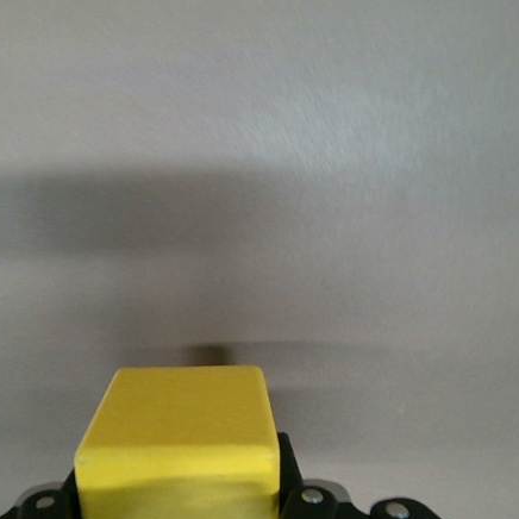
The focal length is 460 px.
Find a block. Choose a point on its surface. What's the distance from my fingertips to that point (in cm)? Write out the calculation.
Where the fingertips would meet: at (190, 455), depth: about 16.4 cm
Block: at (176, 457), depth: about 10.7 cm
Forward = object depth - fingertip depth = 10.7 - 16.4 = -5.7 cm
Right of the fingertips: about 0.1 cm
Down from the fingertips: about -2.0 cm
Total distance = sqrt(forward^2 + right^2 + down^2) = sqrt((-5.7)^2 + 0.1^2 + (-2.0)^2) = 6.0 cm
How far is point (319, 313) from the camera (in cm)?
16.8
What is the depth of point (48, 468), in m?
0.19
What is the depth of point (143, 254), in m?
0.16
